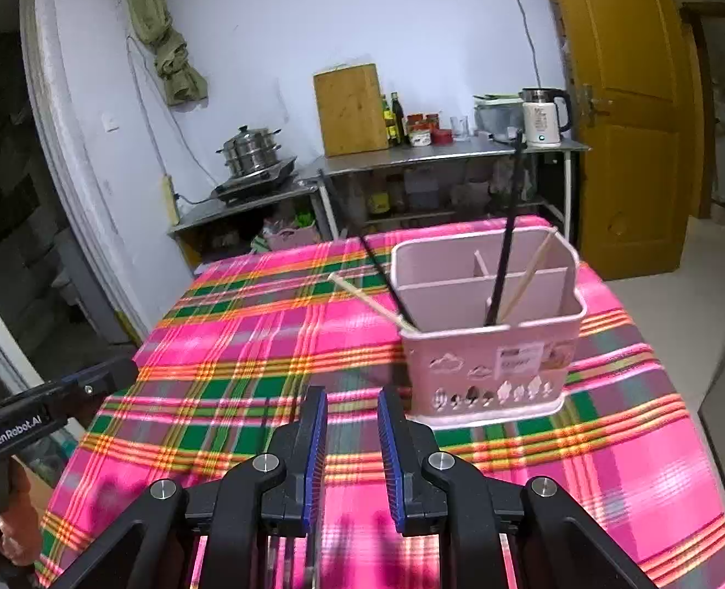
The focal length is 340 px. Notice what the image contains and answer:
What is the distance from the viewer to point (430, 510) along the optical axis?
0.065 meters

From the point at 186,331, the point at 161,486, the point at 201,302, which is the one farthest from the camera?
the point at 201,302

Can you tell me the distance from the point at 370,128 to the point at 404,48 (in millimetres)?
464

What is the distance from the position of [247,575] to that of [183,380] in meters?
0.443

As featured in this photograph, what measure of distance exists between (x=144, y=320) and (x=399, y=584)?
149.0cm

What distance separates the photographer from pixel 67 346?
2059 millimetres

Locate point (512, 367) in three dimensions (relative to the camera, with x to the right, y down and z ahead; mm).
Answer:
(119, 56, 243)

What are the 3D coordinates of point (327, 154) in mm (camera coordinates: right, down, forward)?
(-169, -708, 1599)

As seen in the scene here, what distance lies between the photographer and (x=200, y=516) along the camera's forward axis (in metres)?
0.058

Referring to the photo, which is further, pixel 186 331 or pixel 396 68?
pixel 396 68

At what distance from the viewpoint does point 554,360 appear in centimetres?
23.6

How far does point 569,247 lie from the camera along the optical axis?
0.774 ft

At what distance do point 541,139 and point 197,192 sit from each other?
1649 millimetres

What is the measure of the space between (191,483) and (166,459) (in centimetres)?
5.7

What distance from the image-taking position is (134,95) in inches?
42.95

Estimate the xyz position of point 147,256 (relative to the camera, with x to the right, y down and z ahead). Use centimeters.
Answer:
(-92.6, -17.7, 124.4)

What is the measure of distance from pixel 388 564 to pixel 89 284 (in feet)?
6.873

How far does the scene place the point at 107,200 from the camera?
1020 mm

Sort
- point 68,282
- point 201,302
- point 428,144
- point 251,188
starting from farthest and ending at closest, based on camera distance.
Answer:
1. point 68,282
2. point 428,144
3. point 251,188
4. point 201,302

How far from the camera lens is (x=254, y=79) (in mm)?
1424

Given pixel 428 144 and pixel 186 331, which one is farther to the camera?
pixel 428 144

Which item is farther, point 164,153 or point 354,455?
point 164,153

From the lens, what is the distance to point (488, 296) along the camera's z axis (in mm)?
265
